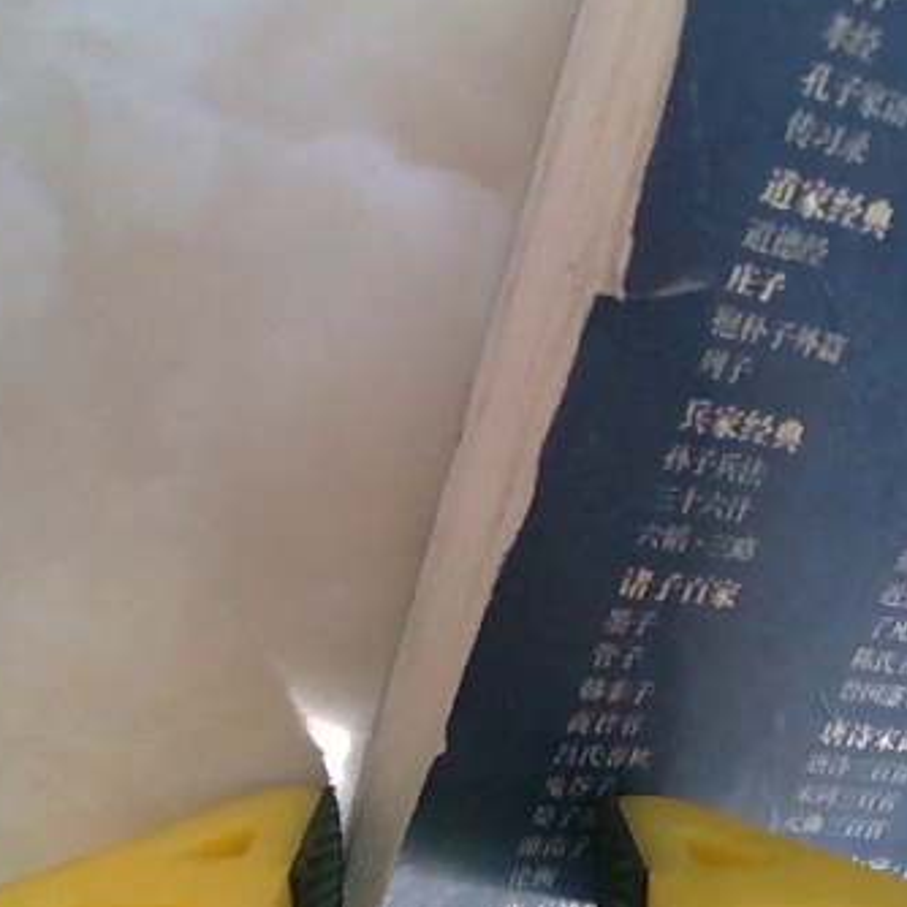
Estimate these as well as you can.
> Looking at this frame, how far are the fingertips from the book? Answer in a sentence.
I'd put it at 0.05 m.
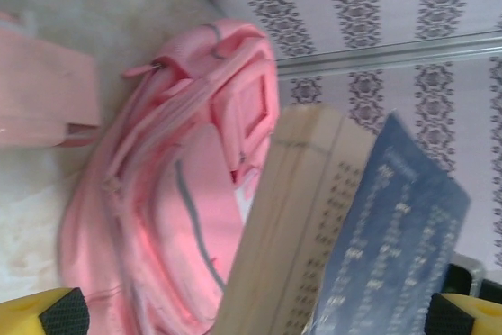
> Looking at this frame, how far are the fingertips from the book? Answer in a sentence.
I'd put it at 0.04 m.
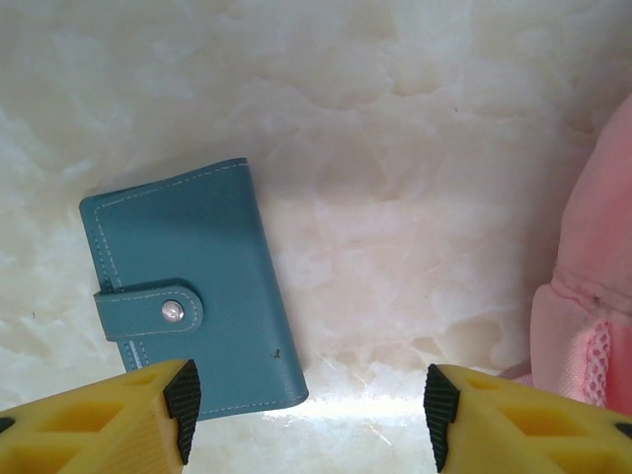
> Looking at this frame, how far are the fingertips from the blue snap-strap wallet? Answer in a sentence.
I'd put it at 0.09 m.
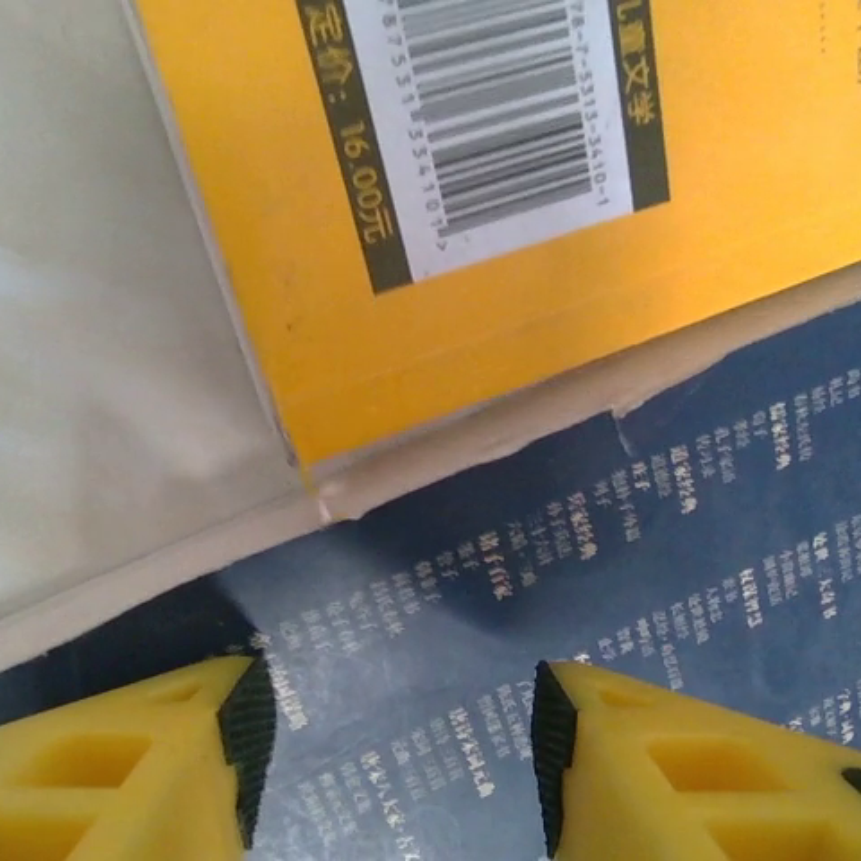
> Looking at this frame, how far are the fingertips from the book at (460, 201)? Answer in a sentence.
I'd put it at 0.06 m.
